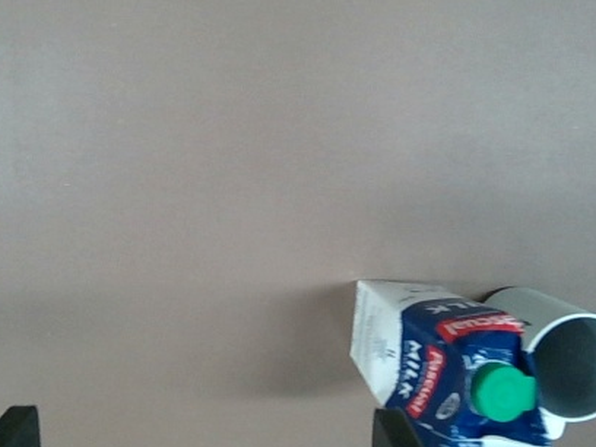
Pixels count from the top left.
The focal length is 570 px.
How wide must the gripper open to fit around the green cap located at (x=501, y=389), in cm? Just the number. 3.6
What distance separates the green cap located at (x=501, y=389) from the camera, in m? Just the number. 0.306
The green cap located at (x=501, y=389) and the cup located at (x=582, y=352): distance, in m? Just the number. 0.206
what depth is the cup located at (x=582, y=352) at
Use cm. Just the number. 45.9
